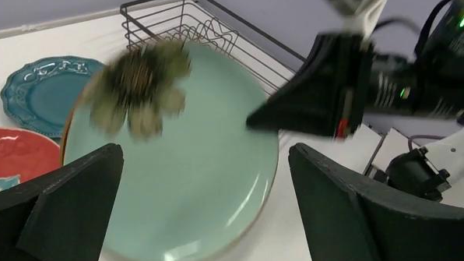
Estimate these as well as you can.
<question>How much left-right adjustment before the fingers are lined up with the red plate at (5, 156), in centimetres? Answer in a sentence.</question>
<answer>Seen from the wrist camera, the red plate is offset from the fingertips by 28.8 cm left.</answer>
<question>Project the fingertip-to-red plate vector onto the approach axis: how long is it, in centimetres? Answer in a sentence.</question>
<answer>The forward offset of the red plate from the gripper's fingertips along the approach axis is 13.6 cm.</answer>
